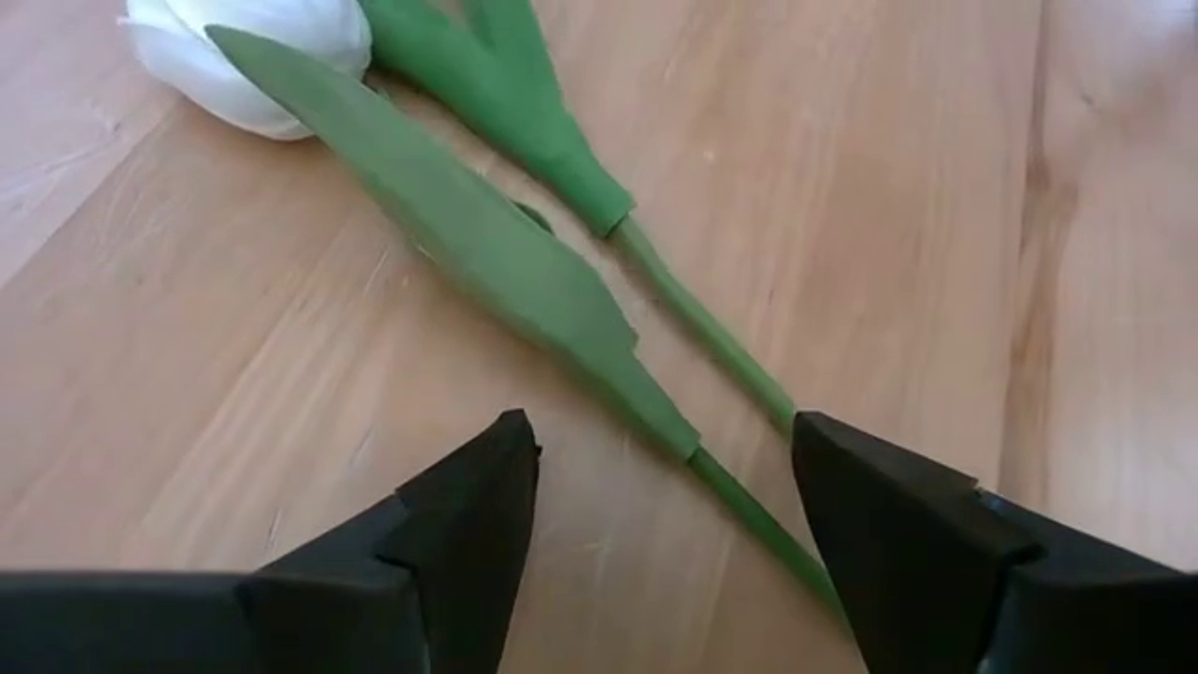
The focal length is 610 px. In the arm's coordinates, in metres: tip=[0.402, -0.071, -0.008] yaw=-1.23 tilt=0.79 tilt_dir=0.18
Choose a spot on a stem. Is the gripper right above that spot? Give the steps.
Stem: at (725, 349)
Where the gripper would land: (659, 449)
Offset right in the image ≈ 0.011 m
Offset up in the image ≈ 0.017 m
Image right, in the arm's axes = (cos(yaw), sin(yaw)) = (cos(-1.23), sin(-1.23)) = (0.334, -0.942)
Image up, in the arm's axes = (-sin(yaw), cos(yaw)) = (0.942, 0.334)
Move = offset right · image right + offset up · image up = 0.011 · (0.334, -0.942) + 0.017 · (0.942, 0.334) = (0.020, -0.005) m
Goal = tip + move = (0.402, -0.071) + (0.020, -0.005) = (0.422, -0.076) m
Distance to move = √(0.020² + (-0.005)²) = 0.021 m
Lined up (within 0.02 m)? 0.021 ≥ 0.02, so no
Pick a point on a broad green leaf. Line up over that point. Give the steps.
Broad green leaf: at (506, 261)
Where the gripper would land: (659, 449)
Offset right in the image ≈ -0.030 m
Offset up in the image ≈ 0.027 m
Image right, in the arm's axes = (cos(yaw), sin(yaw)) = (cos(-1.23), sin(-1.23)) = (0.334, -0.942)
Image up, in the arm's axes = (-sin(yaw), cos(yaw)) = (0.942, 0.334)
Move = offset right · image right + offset up · image up = -0.030 · (0.334, -0.942) + 0.027 · (0.942, 0.334) = (0.015, 0.037) m
Goal = tip + move = (0.402, -0.071) + (0.015, 0.037) = (0.417, -0.034) m
Distance to move = √(0.015² + 0.037²) = 0.040 m
Lined up before moving (within 0.02 m)? 0.040 ≥ 0.02, so no
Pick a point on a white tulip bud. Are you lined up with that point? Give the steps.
White tulip bud: at (322, 27)
Where the gripper would land: (659, 449)
Offset right in the image ≈ -0.068 m
Offset up in the image ≈ 0.073 m
Image right, in the arm's axes = (cos(yaw), sin(yaw)) = (cos(-1.23), sin(-1.23)) = (0.334, -0.942)
Image up, in the arm's axes = (-sin(yaw), cos(yaw)) = (0.942, 0.334)
Move = offset right · image right + offset up · image up = -0.068 · (0.334, -0.942) + 0.073 · (0.942, 0.334) = (0.046, 0.088) m
Goal = tip + move = (0.402, -0.071) + (0.046, 0.088) = (0.448, 0.017) m
Distance to move = √(0.046² + 0.088²) = 0.099 m
Lined up (within 0.02 m)? 0.099 ≥ 0.02, so no
